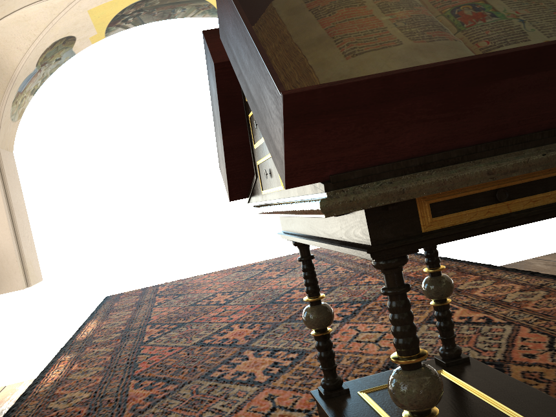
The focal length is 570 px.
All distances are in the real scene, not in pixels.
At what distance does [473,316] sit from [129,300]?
20.0 ft

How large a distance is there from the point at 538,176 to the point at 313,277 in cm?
134

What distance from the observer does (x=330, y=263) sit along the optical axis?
8.53 m

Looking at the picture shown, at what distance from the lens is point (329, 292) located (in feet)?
20.7

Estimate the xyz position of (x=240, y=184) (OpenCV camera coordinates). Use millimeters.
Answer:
(-188, -118, 2843)

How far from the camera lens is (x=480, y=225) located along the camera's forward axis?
1.58 meters

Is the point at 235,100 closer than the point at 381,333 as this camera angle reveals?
Yes

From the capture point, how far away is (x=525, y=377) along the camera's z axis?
9.76 feet

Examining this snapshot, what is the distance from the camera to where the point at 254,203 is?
2.70 meters

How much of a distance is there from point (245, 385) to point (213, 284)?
5256mm

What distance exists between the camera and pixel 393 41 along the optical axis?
1.39 metres

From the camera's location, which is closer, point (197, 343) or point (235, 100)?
point (235, 100)

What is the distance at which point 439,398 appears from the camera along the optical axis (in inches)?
63.4

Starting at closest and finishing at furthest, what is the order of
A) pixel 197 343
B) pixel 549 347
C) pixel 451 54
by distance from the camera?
pixel 451 54, pixel 549 347, pixel 197 343

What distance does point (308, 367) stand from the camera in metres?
3.84

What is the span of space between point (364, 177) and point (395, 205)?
16 centimetres

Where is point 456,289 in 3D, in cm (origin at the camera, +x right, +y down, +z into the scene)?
(161, 74, 521)

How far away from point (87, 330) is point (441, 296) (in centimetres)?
542

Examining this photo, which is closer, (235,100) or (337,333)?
(235,100)

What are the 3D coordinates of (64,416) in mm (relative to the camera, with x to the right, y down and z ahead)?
(-1459, 1421, 3837)

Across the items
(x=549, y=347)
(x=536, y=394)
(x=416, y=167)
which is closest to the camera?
(x=416, y=167)

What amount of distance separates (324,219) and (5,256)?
53.2 ft

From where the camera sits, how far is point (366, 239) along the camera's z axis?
1.58 meters
